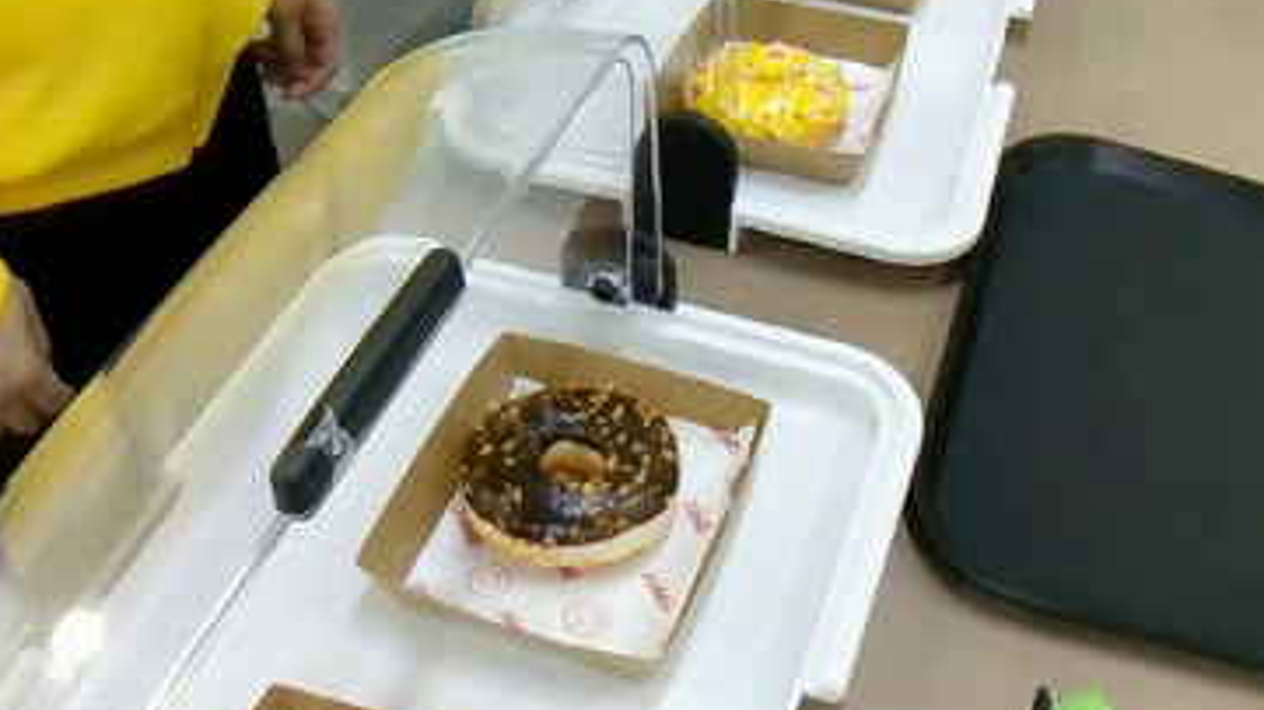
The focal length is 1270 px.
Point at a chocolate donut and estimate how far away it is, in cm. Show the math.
Position in the image: (565, 466)
Endpoints: (463, 477), (677, 477)
Size in the image = 677 - 463 = 214 px
Real size ≈ 8.9 cm
Distance = focal length · real size / size in the image = 1270 · 8.9 / 214 = 52.8 cm
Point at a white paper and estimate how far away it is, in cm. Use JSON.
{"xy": [621, 606], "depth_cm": 50.7}
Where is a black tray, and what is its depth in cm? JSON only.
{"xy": [1181, 456], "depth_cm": 55.9}
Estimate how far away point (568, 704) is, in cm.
47.8
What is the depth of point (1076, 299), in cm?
63.5
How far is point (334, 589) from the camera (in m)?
0.518
